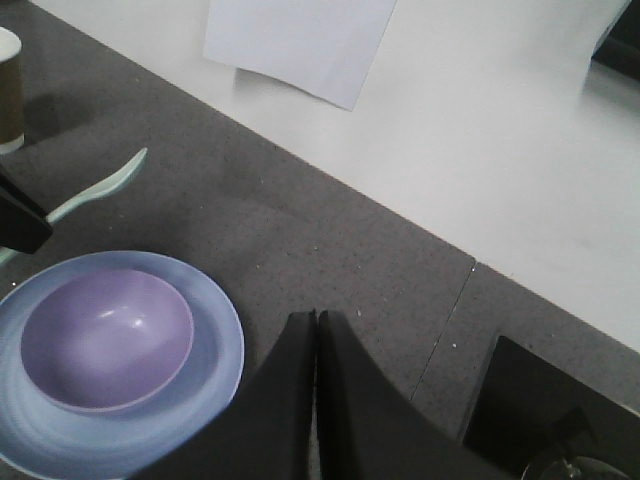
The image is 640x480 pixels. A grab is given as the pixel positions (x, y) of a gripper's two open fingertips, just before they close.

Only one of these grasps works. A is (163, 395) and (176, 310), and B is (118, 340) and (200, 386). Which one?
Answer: B

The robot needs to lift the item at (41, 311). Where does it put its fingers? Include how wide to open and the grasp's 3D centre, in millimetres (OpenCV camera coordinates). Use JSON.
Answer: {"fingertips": [[113, 347], [183, 289]], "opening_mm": 89, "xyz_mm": [-166, 88, 477]}

